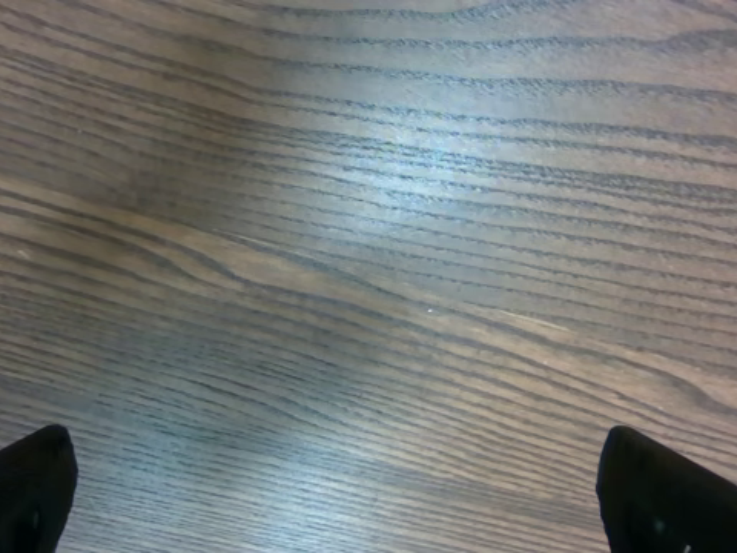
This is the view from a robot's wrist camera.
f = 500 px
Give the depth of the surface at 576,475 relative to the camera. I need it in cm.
The surface at 576,475 sits about 22 centimeters away.
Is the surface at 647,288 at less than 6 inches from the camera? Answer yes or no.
No.
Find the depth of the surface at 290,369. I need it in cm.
Looks like 19 centimeters.
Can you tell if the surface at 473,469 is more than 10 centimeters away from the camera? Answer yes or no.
Yes.
